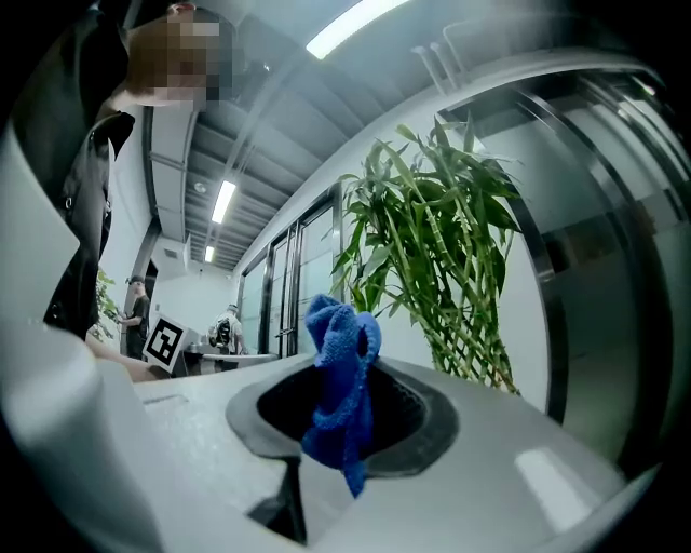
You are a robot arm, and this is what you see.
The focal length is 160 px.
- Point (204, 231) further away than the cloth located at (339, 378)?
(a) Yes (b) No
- a
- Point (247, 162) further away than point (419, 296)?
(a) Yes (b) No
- a
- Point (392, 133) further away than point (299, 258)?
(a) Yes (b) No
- b
